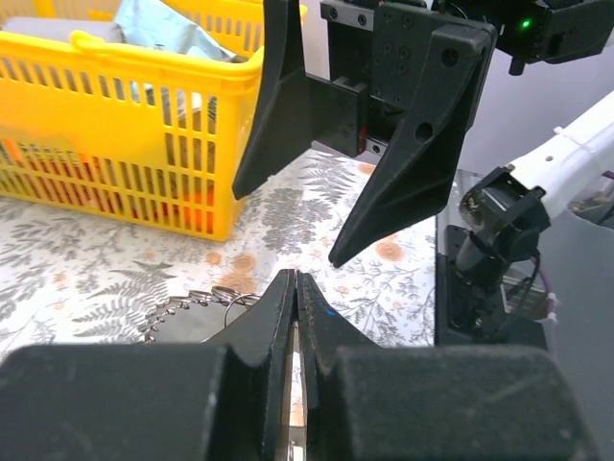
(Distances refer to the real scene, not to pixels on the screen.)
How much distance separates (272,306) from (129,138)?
35.7 centimetres

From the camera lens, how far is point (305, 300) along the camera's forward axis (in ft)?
0.36

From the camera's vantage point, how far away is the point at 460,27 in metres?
0.16

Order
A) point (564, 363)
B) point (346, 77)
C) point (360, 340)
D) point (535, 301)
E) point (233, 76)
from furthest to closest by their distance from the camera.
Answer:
point (535, 301) > point (564, 363) > point (233, 76) > point (346, 77) > point (360, 340)

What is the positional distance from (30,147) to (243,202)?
25.7 centimetres

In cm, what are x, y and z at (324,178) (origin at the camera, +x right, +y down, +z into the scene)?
(4.3, -9.6, 65.0)

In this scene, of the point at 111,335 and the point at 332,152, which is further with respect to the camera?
the point at 332,152

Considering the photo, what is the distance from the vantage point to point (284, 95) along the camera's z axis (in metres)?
0.23

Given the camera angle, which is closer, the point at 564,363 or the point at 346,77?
the point at 346,77

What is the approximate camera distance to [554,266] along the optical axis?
548 millimetres

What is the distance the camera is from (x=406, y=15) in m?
0.17

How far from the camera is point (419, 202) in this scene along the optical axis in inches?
8.55

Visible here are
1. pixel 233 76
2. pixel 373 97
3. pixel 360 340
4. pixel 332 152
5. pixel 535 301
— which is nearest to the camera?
pixel 360 340

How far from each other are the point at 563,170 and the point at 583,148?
2.8cm

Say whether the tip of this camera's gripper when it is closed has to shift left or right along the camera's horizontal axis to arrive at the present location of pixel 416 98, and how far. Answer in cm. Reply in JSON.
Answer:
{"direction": "right", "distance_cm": 5.5}

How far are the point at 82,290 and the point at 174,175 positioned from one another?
0.16m

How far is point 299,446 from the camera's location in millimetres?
73

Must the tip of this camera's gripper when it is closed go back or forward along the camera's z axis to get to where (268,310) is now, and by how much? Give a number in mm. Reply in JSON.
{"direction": "back", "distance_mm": 50}

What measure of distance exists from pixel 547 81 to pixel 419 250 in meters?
0.36

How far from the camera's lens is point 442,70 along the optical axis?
161 mm

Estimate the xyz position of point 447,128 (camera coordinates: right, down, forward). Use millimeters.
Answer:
(73, -52, 186)

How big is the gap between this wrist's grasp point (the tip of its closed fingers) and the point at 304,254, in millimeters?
355

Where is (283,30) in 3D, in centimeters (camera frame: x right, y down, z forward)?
(-0.9, -11.4, 21.0)

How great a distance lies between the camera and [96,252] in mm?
460

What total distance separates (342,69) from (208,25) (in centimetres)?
45.4

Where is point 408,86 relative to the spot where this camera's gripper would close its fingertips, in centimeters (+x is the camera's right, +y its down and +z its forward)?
(5.8, -9.5, 4.6)

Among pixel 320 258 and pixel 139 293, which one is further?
pixel 320 258
